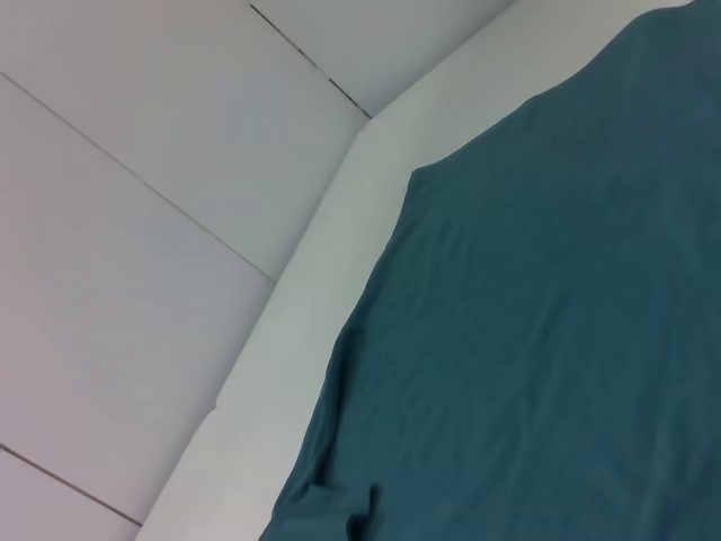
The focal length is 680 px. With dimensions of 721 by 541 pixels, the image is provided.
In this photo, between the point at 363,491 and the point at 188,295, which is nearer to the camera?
the point at 363,491

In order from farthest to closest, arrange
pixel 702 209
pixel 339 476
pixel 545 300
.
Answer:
pixel 339 476 > pixel 545 300 > pixel 702 209

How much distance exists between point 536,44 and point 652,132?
345 mm

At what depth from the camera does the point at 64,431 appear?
2.655 ft

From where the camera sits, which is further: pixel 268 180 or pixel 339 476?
pixel 268 180

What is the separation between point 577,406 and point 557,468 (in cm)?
3.5

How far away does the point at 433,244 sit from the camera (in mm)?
634

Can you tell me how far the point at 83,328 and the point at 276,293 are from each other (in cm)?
26.2

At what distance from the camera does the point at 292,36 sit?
1120 mm

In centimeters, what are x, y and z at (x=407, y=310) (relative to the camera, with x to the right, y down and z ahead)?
(3.5, 3.2, 59.2)

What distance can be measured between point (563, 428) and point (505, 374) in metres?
0.072

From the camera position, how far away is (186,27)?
1.019 metres

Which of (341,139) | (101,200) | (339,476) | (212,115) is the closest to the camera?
(339,476)

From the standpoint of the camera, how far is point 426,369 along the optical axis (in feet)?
1.661

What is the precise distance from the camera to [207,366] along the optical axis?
0.935m

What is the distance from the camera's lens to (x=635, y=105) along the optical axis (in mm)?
503

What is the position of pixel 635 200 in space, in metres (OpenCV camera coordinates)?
(0.170, -0.047, 0.435)

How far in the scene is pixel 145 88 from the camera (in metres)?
0.962

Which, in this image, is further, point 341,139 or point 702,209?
point 341,139

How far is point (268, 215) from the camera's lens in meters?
1.052

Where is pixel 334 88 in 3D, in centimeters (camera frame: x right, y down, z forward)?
(-5.6, -31.9, 117.9)

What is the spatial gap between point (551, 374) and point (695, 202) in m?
0.127

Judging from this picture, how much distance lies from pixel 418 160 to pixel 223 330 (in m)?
0.364
